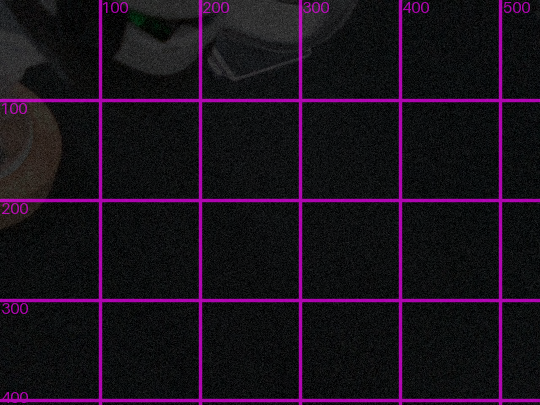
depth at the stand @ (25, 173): 245mm
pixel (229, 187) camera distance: 337mm
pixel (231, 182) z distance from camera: 340mm
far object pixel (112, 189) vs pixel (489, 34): pixel (489, 34)
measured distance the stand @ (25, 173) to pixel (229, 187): 127mm
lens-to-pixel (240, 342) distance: 297mm
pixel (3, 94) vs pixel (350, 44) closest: pixel (3, 94)
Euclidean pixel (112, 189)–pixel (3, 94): 98mm
